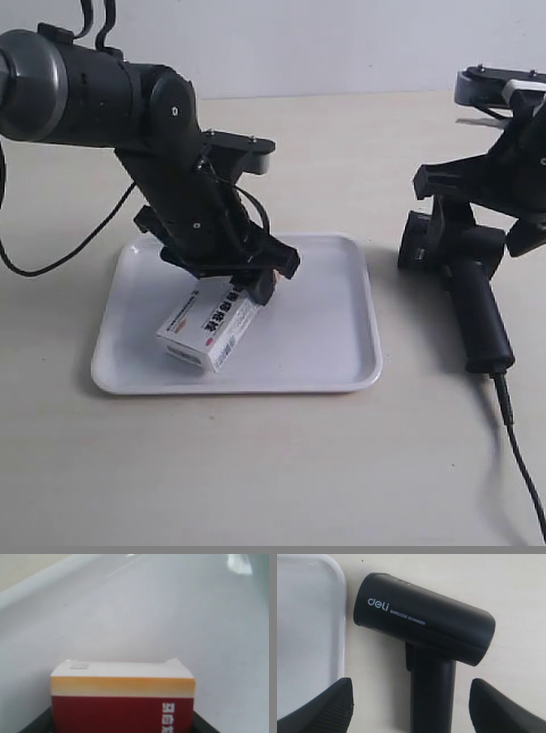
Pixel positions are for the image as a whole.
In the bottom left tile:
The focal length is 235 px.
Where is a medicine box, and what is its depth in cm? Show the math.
Location: (122, 719)
Opposite edges: (53, 721), (191, 721)
Apparent size = 191 - 53 = 138 px
True size: about 5.5 cm
Distance = focal length * true size / apparent size = 235 * 5.5 / 138 = 9.4 cm
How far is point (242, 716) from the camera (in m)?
0.151
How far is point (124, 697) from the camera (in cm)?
9.0
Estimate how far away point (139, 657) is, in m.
0.136
